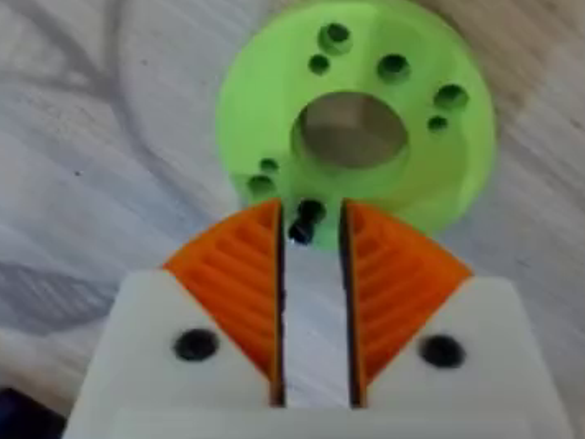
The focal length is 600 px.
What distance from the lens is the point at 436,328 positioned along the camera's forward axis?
0.15 metres

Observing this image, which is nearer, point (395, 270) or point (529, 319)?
point (395, 270)

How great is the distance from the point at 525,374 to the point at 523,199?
9.3cm

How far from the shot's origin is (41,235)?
264mm

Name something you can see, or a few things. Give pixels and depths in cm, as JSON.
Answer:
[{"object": "small dark screw", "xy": [306, 221], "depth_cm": 20.2}, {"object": "single bright green round disc", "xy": [355, 115], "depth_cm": 20.0}]

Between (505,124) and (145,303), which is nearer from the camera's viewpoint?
(145,303)

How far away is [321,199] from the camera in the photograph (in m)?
0.20

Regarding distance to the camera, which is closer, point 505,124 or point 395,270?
point 395,270

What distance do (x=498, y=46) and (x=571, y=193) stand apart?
0.06 metres

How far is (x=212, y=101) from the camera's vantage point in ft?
0.69

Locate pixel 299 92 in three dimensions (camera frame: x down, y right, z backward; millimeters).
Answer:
(-42, 2, -196)

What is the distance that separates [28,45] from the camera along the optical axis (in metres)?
0.21

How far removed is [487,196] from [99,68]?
5.69 inches

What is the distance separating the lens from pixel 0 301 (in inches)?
11.54

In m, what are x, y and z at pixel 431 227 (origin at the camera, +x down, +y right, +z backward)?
(0.003, 0.046, -0.198)

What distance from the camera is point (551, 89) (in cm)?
18.6

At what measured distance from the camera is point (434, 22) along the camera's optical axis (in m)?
0.17

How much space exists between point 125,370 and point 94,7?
12.6 centimetres
